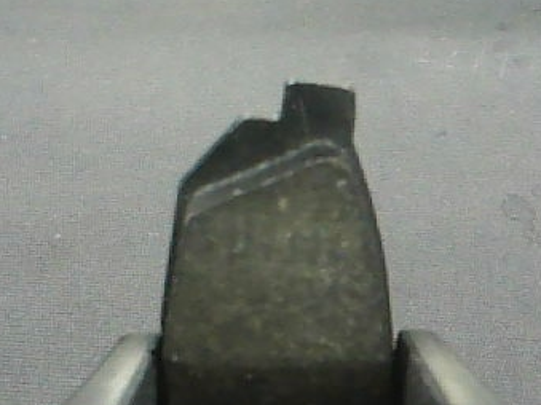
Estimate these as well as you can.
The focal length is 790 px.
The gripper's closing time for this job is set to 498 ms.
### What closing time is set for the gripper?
The gripper's closing time is set to 498 ms.

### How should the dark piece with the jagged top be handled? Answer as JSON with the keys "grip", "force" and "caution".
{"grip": "hold it by its two straighter sides", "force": "gentle but steady", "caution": "avoid pressing on the tab at the top, since its edges may be sharp or fragile"}

### Please compare the spot at pixel (535,77) and point (150,391) and say which is nearer to the camera.
Should be point (150,391).

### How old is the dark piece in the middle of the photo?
I can't tell its age from the photo.

### What's the range from the camera to point (420,85)? Roughly is fine.
The camera is 0.57 meters from point (420,85).

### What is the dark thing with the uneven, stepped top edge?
I'm not sure what it is, but it looks like a flat, dark piece with a slanted ridge near its top and a squarish tab sticking up.

